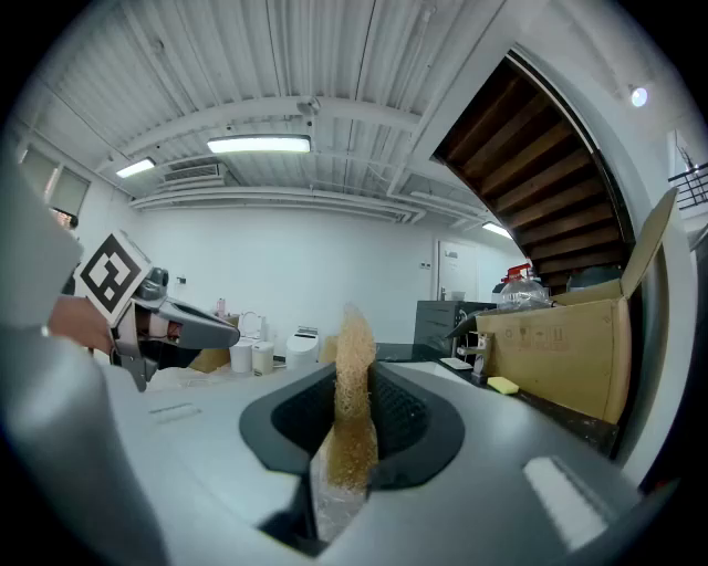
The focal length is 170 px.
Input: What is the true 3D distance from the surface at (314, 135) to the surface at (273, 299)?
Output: 2.3 m
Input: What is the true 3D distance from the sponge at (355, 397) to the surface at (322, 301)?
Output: 2.5 m
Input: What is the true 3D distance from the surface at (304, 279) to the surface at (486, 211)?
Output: 3.3 m
